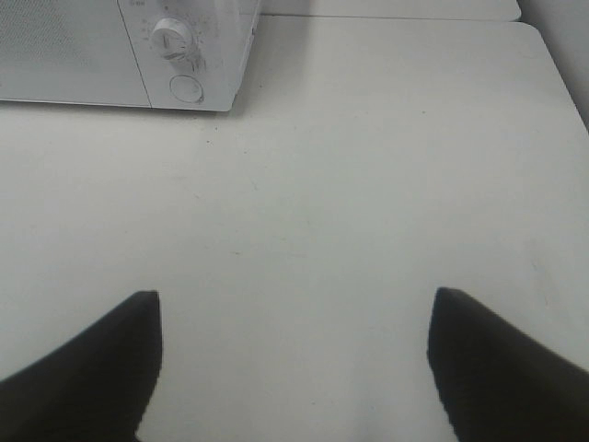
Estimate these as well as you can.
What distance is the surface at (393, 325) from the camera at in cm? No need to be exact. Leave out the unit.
37
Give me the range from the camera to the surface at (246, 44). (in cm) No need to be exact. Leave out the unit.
57
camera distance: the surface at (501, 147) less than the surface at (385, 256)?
nope
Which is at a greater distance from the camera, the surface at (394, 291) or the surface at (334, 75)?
surface at (334, 75)
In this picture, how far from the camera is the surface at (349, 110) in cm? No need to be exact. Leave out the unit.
54
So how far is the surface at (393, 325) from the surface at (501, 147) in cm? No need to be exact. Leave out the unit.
25
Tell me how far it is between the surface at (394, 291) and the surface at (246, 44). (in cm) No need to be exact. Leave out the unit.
36
